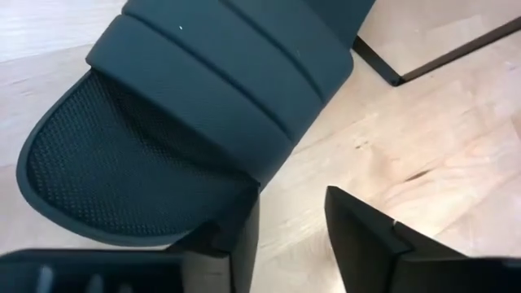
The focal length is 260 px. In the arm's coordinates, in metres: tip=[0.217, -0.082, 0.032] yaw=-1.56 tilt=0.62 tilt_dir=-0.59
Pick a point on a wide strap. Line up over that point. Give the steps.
Wide strap: pixel (134, 55)
Going straight down, the gripper lands at: (250, 193)
Offset right in the image ≈ -0.060 m
Offset up in the image ≈ 0.048 m
Image right, in the arm's axes = (cos(yaw), sin(yaw)) = (cos(-1.56), sin(-1.56)) = (0.011, -1.000)
Image up, in the arm's axes = (-sin(yaw), cos(yaw)) = (1.000, 0.011)
Move = offset right · image right + offset up · image up = -0.060 · (0.011, -1.000) + 0.048 · (1.000, 0.011) = (0.047, 0.061) m
Goal = tip + move = (0.217, -0.082) + (0.047, 0.061) = (0.264, -0.021) m
Length of the move = √(0.047² + 0.061²) = 0.077 m
Lined up before moving (within 0.02 m)? 0.077 ≥ 0.02, so no
